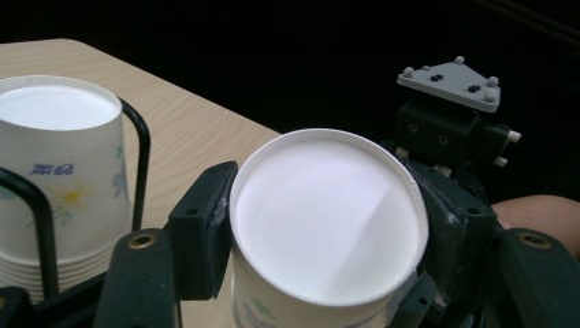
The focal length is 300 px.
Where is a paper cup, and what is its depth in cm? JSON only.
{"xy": [328, 215], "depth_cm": 8.2}
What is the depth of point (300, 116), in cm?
96.8
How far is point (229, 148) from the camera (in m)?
0.426
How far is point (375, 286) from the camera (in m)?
0.072
